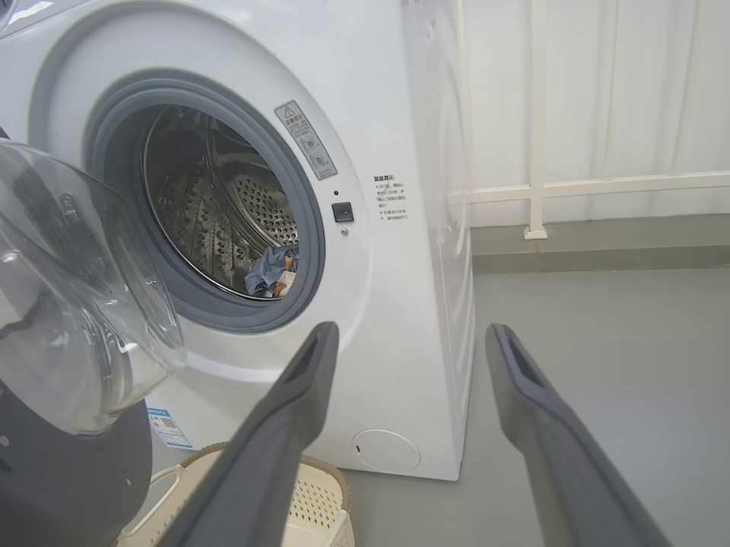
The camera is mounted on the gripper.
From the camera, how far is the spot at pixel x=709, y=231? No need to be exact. 99 cm.
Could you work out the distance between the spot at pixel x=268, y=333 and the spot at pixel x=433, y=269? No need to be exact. 28 cm.
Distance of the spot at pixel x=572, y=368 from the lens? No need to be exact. 75 cm.
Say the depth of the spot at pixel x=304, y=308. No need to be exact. 51 cm.
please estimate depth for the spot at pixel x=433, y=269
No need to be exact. 41 cm.
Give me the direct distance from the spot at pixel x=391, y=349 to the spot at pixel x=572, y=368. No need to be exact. 50 cm.
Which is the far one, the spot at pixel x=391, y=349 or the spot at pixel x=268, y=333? The spot at pixel x=268, y=333.
